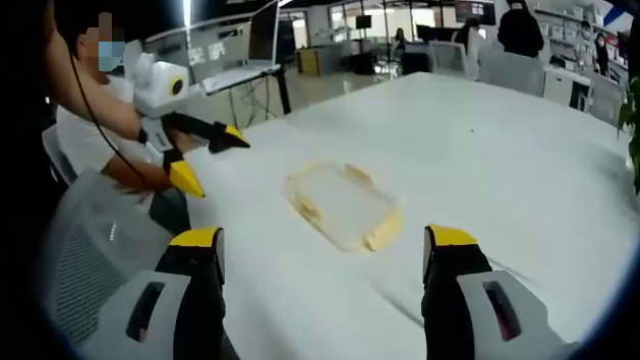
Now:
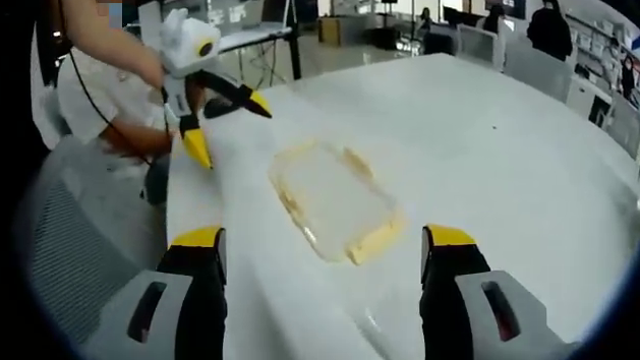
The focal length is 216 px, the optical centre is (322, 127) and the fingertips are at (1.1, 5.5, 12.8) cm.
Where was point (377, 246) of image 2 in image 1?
[388, 233]
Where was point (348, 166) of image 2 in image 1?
[349, 177]
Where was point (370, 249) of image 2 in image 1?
[383, 236]
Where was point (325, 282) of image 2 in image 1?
[345, 269]
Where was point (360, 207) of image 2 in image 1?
[367, 207]
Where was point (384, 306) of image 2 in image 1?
[401, 285]
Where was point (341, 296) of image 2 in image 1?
[361, 279]
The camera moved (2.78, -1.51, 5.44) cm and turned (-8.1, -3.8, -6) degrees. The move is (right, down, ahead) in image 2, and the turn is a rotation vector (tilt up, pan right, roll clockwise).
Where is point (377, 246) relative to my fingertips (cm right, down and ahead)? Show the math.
Match in image 1: (388, 233)
Lens distortion: significant, but it mostly cancels in the depth
Without the rotation = (388, 233) rotated by (8.1, 3.8, 6) degrees = (390, 206)
Parallax in y = 206 - 246 = -40 px
Pixels from centre = 206 - 127 = 79 px
Depth = (focal length * move down - pixels from centre * move ahead) / parallax = (216 * (-1.51) - 79 * 5.44) / (-40) = (-326.16 - 429.76) / (-40) = -755.92 / (-40) = 18.9 cm
Right of the camera: about 5.5 cm
Down from the camera: about 11.9 cm
From the fingertips = (right, down, depth) - fingertips = (5.5, 11.9, 18.9) - (1.1, 5.5, 12.8) = (4.4, 6.4, 6.1) cm
Is that point where the fingertips would close? no
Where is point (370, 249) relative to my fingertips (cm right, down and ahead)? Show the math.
Match in image 1: (383, 236)
Lens distortion: significant, but it mostly cancels in the depth
Without the rotation = (383, 236) rotated by (8.1, 3.8, 6) degrees = (385, 208)
Parallax in y = 208 - 249 = -41 px
Pixels from centre = 208 - 127 = 81 px
Depth = (focal length * move down - pixels from centre * move ahead) / parallax = (216 * (-1.51) - 81 * 5.44) / (-41) = (-326.16 - 440.64) / (-41) = -766.8 / (-41) = 18.7 cm
Right of the camera: about 4.8 cm
Down from the camera: about 12.2 cm
From the fingertips = (right, down, depth) - fingertips = (4.8, 12.2, 18.7) - (1.1, 5.5, 12.8) = (3.7, 6.7, 5.9) cm
Is that point where the fingertips would close? no
